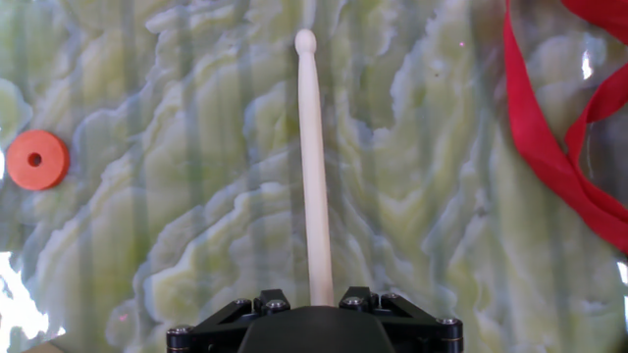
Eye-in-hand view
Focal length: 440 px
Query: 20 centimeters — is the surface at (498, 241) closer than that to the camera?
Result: no
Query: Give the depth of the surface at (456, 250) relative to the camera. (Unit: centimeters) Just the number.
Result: 30.1
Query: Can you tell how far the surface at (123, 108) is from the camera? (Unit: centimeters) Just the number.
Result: 31.4
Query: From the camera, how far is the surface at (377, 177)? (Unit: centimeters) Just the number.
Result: 30.6
